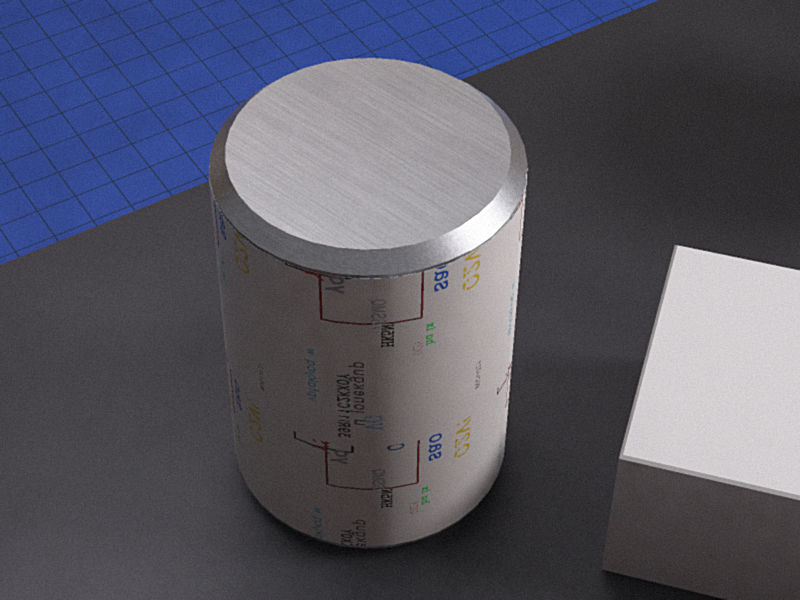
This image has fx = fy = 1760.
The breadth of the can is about 7.2 cm.
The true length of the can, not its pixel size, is 12.6 cm.
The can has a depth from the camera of 38.7 cm.
